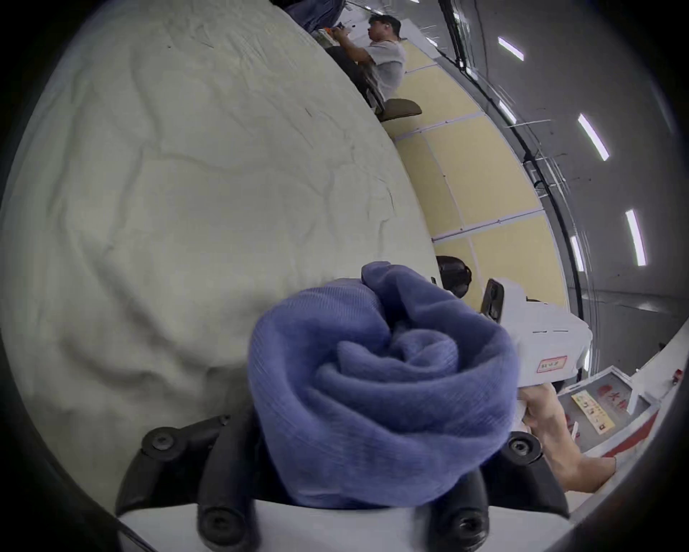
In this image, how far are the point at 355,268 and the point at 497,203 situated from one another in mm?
1544

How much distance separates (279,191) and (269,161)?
0.078 feet

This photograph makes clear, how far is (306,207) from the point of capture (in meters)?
0.15

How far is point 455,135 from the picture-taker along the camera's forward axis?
127.7 cm

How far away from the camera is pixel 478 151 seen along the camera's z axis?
3.920 ft

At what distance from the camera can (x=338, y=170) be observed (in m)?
0.22

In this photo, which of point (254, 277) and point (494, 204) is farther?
point (494, 204)

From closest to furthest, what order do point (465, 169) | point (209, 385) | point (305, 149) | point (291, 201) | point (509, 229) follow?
point (209, 385) < point (291, 201) < point (305, 149) < point (509, 229) < point (465, 169)

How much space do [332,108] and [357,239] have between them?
25.2 cm

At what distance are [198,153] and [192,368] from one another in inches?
3.98

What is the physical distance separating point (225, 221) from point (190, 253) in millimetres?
26

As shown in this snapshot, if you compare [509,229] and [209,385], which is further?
[509,229]

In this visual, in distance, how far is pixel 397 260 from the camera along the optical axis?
329 mm

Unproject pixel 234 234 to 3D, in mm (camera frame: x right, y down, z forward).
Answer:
(-54, -21, 89)

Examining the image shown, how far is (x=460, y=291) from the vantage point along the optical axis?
1.10 meters

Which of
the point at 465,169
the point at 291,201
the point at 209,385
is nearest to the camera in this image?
the point at 209,385

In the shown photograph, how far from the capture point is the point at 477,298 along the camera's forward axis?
120.4 cm

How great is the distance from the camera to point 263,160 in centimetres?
11.6

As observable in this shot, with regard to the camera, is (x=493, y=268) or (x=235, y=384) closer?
(x=235, y=384)

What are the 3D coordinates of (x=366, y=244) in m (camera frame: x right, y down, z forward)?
(0.025, -0.037, 0.230)

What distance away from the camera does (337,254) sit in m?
0.17

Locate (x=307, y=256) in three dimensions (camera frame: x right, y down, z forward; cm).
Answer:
(-2.5, -1.4, 13.5)

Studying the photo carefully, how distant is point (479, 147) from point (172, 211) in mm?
1906
